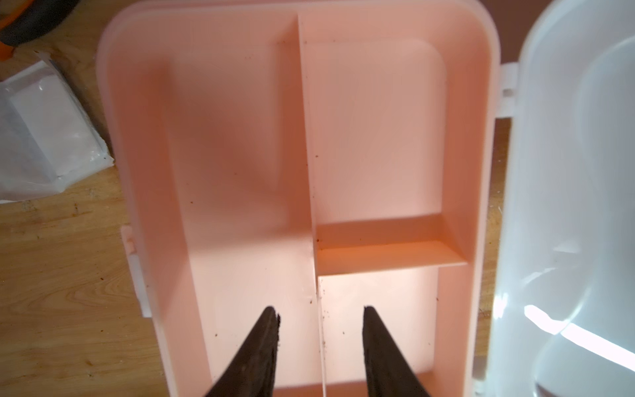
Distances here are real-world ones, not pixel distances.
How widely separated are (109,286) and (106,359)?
9.0 cm

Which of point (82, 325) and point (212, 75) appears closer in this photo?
point (212, 75)

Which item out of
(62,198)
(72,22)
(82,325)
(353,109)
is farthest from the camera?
(82,325)

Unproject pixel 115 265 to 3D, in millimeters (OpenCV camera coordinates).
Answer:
(-220, 73, 237)

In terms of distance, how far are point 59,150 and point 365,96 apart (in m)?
0.282

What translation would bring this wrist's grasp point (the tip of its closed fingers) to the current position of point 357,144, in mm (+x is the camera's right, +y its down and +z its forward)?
(19, -74, 24)

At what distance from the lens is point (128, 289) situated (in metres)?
0.243

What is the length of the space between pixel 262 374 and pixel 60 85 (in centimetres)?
27.9

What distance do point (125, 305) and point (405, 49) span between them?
345 mm

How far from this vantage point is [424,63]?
0.363ft

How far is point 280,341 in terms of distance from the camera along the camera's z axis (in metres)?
0.204

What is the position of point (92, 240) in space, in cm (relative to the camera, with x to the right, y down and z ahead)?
(-23.8, 4.7, 23.0)

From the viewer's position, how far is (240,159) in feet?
0.434

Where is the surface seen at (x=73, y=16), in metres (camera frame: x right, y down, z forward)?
(-0.211, -0.140, 0.189)

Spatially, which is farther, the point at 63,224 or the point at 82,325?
the point at 82,325

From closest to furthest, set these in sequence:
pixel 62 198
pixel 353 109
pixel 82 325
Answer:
pixel 353 109, pixel 62 198, pixel 82 325

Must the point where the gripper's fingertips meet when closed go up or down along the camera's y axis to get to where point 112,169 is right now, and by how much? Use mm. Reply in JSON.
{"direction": "up", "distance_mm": 71}

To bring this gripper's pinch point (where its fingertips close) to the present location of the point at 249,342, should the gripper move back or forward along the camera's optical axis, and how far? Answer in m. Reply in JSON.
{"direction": "back", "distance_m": 0.022}

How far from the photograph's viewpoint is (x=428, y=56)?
0.360 feet

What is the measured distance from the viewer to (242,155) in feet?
0.427

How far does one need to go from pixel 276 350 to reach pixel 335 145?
0.307 feet

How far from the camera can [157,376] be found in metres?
0.266

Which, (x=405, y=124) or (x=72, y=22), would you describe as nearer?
(x=405, y=124)

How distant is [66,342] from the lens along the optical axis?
0.253 meters

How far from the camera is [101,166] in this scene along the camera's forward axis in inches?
8.31

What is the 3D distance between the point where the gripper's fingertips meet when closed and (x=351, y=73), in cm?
10.8

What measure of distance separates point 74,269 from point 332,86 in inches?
12.66
